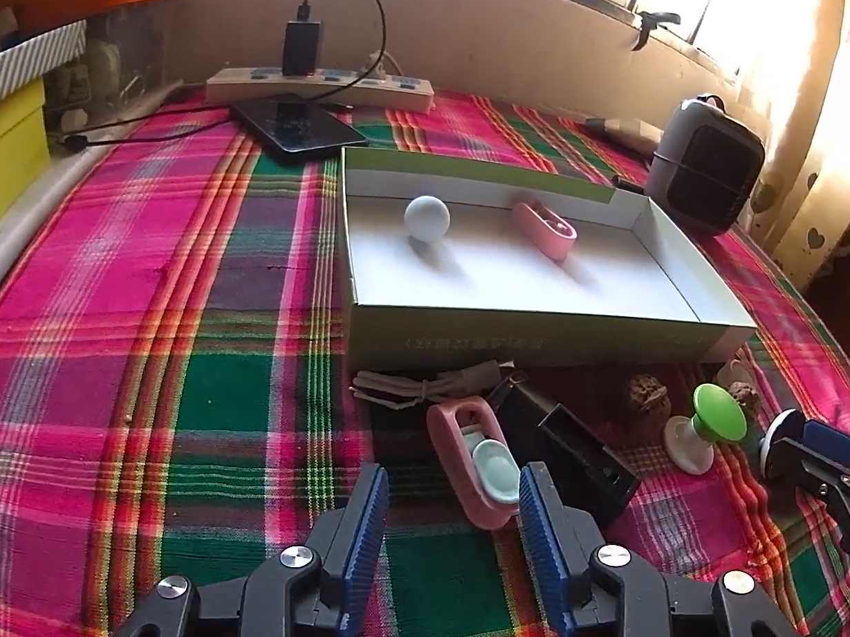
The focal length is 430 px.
Query: How long is the pink clip please (millimetres)? Format: JSON
Result: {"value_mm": 46}
Query: Is the pink clip small enough across to fit a 50 millimeters opening? Format: JSON
Result: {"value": true}
Query: Distance of the plaid table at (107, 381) relative to the pink clip at (470, 464) (millimetres)? Format: JSON
Result: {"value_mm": 151}
